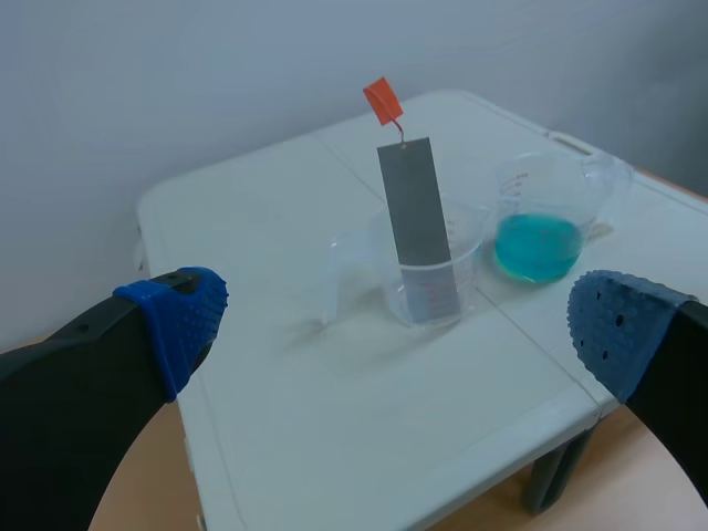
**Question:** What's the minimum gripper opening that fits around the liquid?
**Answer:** 7.3 centimetres.

